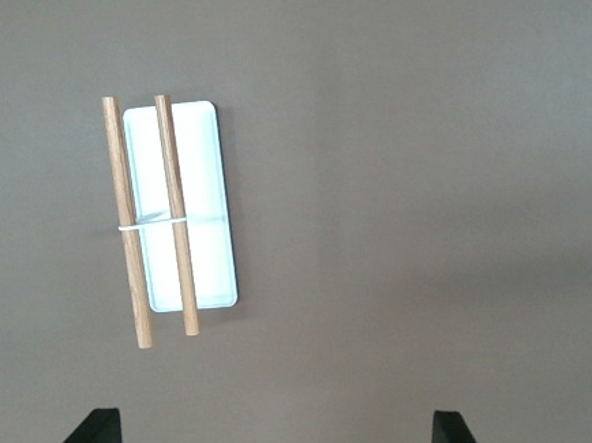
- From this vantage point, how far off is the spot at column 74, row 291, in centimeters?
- Roughly 65.4cm
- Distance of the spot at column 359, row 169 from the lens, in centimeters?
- Roughly 61.7cm
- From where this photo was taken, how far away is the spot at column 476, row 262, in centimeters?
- Roughly 62.1cm
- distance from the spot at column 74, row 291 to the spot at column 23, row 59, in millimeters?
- Roughly 279mm
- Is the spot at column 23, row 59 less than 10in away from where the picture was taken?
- Nope
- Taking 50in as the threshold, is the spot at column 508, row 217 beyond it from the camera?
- Nope
